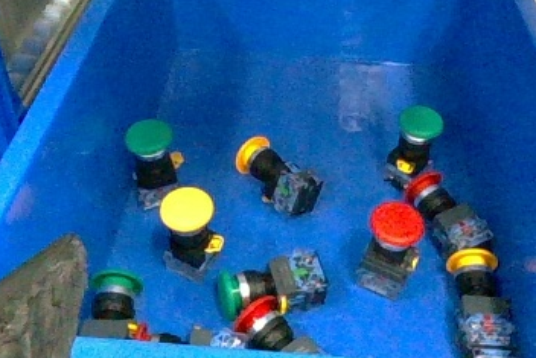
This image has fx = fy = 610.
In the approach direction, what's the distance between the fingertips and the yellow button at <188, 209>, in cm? 28.1 centimetres
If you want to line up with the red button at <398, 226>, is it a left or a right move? right
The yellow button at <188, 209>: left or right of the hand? left
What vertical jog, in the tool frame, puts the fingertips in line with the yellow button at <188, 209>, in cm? down by 20.6 centimetres
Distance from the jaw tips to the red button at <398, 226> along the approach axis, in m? 0.268 metres
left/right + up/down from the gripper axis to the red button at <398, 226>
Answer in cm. right by 8.0 centimetres, down by 21.2 centimetres
